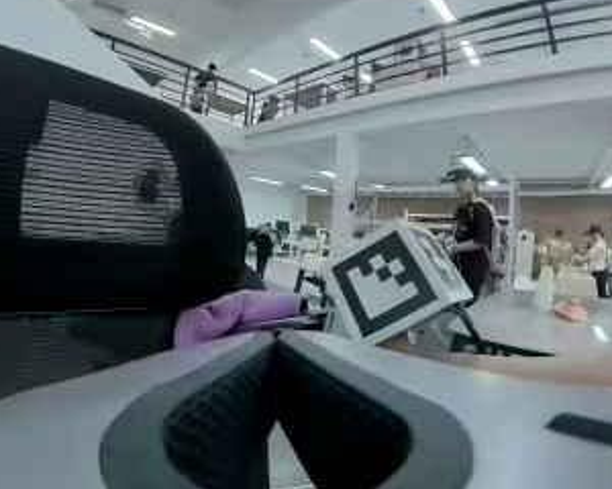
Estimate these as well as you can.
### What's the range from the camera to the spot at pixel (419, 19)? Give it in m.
5.02

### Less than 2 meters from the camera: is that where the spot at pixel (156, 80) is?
No.

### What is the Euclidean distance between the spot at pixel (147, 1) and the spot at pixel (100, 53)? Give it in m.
4.38

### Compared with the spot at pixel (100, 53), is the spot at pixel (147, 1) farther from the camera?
Yes.

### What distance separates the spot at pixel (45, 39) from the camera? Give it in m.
1.81

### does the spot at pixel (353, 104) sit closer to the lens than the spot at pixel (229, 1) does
Yes.

